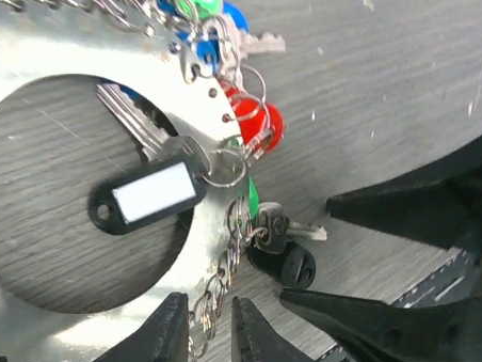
**To shift a digital zoom from framing the green tag @ <254, 194> to framing the plain silver key @ <150, 136>, which horizontal direction must the view pan in the image, right or left?**
left

**In image pixel coordinates, with x growing rightward, does the black tag @ <160, 189> have a smaller x value than the green tag @ <254, 194>?**
yes

